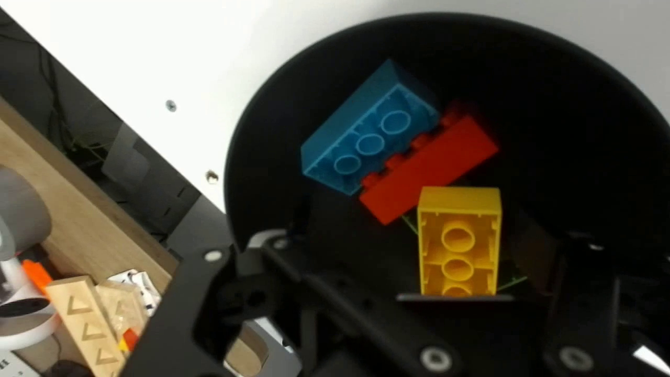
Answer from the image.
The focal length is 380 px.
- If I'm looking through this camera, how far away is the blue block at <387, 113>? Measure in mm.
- About 153 millimeters from the camera.
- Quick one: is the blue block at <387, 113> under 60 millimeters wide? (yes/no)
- Yes.
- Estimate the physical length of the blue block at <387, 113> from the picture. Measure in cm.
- Roughly 5.9 centimeters at its longest.
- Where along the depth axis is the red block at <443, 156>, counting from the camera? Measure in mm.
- Approximately 156 millimeters.
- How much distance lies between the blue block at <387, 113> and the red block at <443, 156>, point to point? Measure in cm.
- About 2.9 centimeters, straight-line.
